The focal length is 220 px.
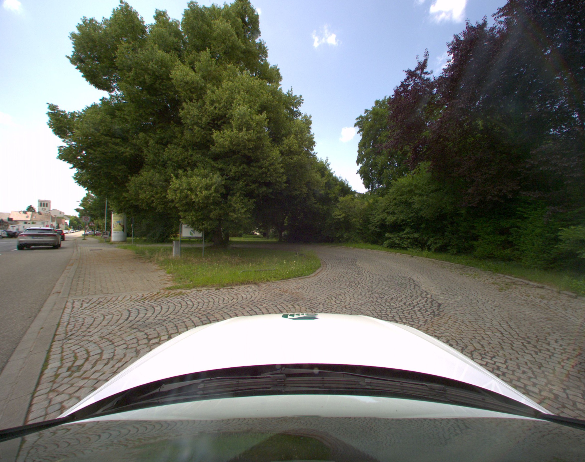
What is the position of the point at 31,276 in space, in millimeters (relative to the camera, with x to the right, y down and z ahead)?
(-7907, 1367, 6839)

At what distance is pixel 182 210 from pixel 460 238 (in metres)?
14.8

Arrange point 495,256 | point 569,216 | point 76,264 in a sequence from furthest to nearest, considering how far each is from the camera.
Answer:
1. point 495,256
2. point 76,264
3. point 569,216

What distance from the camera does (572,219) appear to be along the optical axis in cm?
670

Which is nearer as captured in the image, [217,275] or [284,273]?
[217,275]

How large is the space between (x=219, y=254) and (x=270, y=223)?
598 inches

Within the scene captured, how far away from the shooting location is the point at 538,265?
752 cm

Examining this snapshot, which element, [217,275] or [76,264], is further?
[76,264]

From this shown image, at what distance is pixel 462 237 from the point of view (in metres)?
11.9

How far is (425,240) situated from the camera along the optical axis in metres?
14.4

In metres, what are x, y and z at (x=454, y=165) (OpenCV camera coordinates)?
(7.49, -3.00, 10.03)

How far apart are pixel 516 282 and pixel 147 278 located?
11.3 metres

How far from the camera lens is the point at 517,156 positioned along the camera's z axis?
8.33m

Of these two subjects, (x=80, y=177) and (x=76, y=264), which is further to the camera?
(x=80, y=177)

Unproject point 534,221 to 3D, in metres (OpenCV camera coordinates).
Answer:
(8.38, -0.31, 7.44)

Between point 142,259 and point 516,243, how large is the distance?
15850 millimetres

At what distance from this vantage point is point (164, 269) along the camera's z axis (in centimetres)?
791

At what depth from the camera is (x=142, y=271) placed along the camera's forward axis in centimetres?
757

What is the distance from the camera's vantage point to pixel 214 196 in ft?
30.5

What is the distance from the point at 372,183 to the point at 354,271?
87.6ft

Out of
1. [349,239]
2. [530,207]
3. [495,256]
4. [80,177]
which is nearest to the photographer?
[530,207]

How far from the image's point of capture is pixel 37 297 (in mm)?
4816

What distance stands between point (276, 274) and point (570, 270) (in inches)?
367
